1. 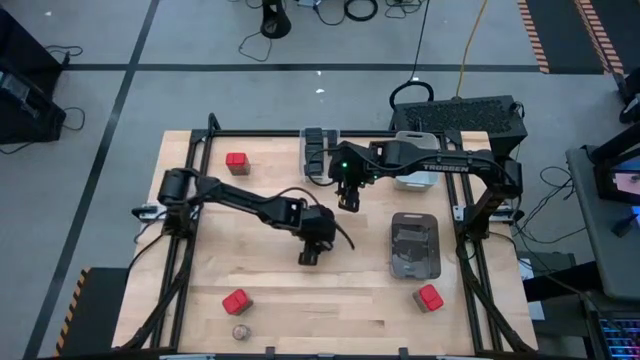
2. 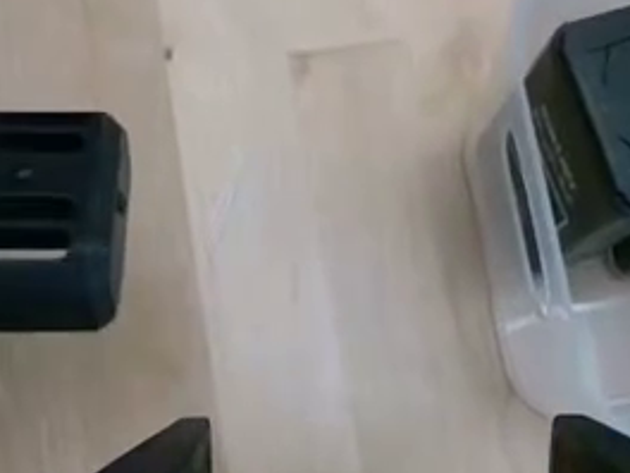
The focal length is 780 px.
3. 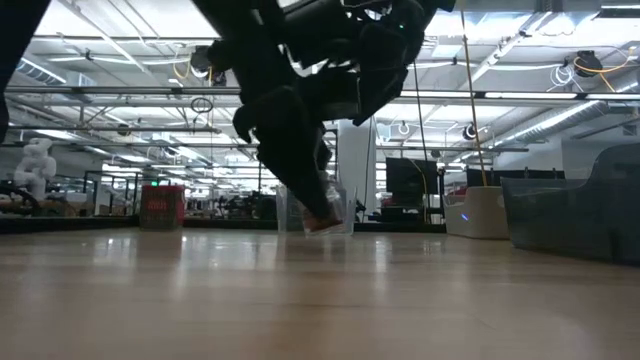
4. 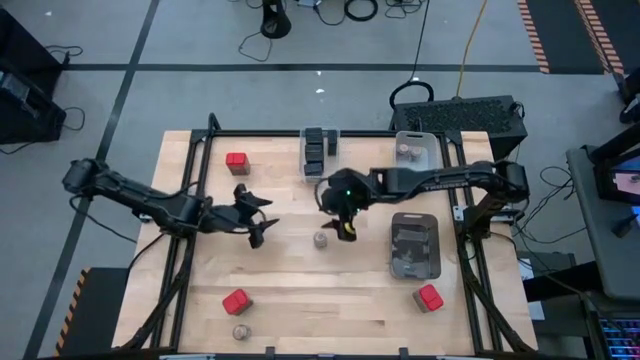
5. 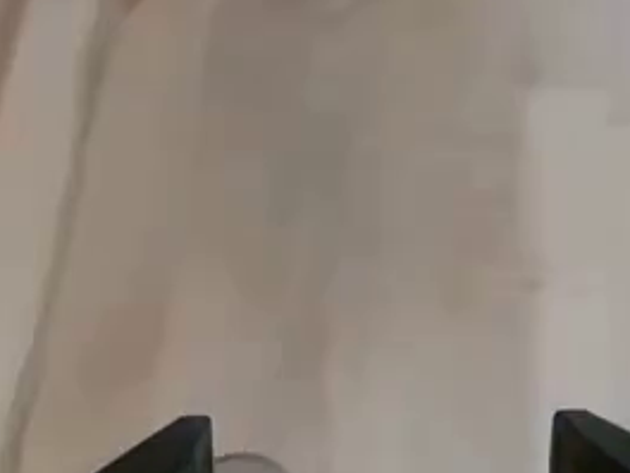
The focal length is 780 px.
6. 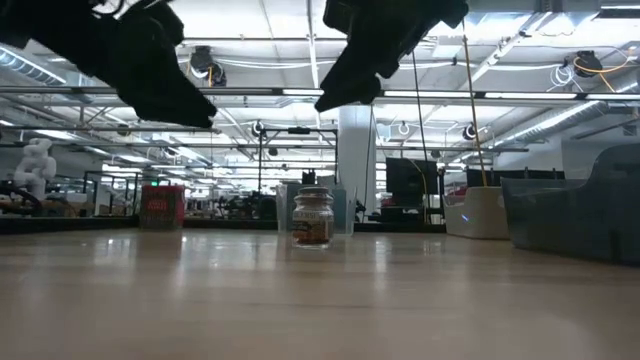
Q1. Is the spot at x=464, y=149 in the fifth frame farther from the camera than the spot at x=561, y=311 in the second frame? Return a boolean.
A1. true

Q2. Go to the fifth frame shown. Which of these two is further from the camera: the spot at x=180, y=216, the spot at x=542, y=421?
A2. the spot at x=180, y=216

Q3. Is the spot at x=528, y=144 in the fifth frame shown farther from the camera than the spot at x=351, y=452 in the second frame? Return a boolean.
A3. true

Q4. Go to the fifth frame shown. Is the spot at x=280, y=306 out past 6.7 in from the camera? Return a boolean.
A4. true

